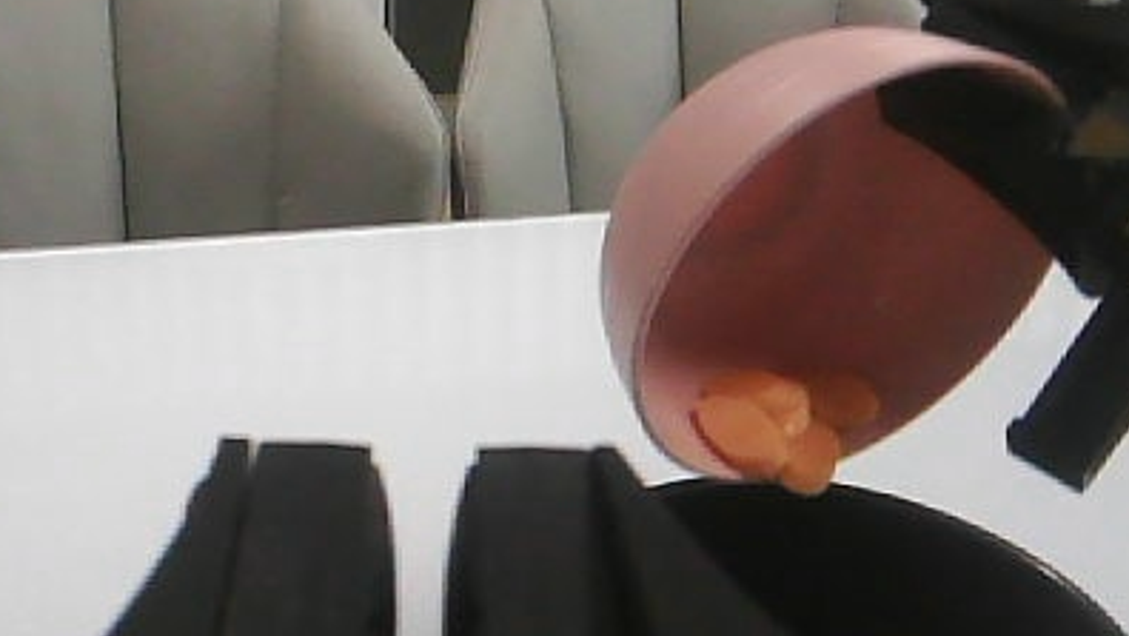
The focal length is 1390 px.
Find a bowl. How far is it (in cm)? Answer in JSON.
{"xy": [791, 238], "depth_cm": 38.7}
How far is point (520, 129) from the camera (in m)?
1.148
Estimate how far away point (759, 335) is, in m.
0.394
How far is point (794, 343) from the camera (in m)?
0.396
